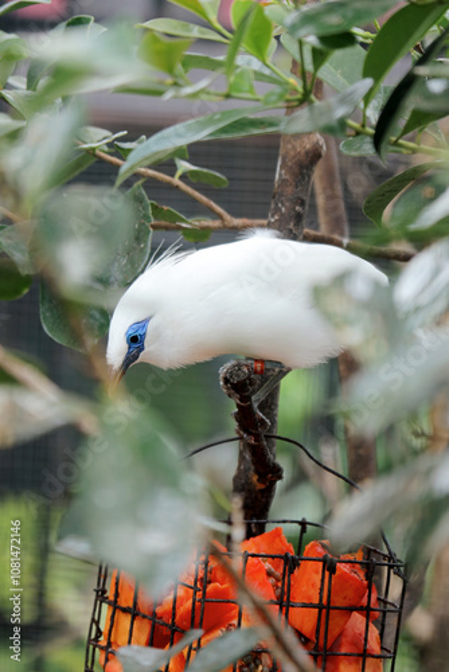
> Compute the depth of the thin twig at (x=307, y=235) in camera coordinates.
38.2 inches
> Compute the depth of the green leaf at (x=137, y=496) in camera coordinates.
18.0 inches
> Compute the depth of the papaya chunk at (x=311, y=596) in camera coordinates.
29.4 inches
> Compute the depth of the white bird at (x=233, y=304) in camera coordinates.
33.2 inches
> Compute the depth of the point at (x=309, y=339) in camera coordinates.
33.9 inches
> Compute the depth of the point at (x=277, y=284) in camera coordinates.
33.7 inches
